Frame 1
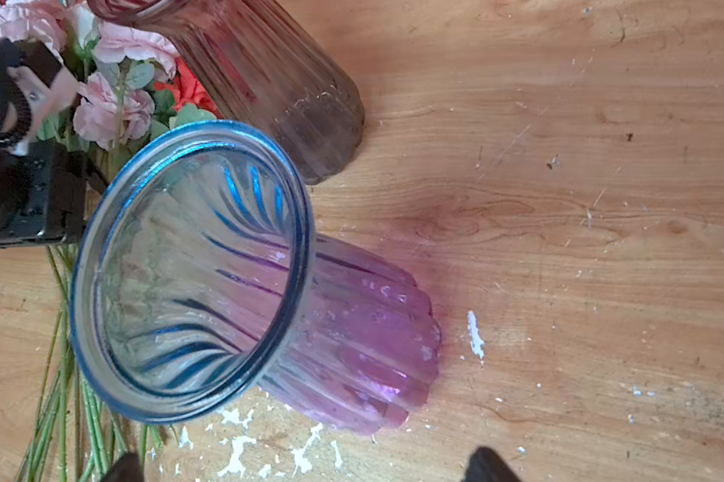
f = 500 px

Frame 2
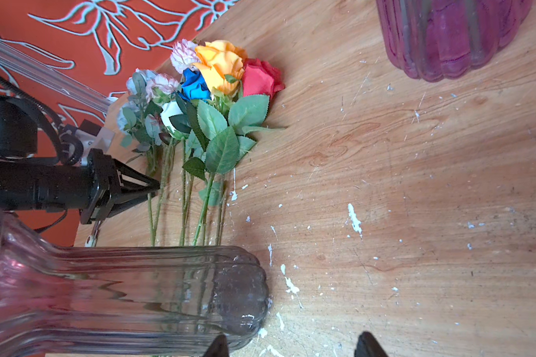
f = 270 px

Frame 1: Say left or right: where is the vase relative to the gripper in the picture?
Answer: left
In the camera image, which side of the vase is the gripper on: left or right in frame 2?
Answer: left
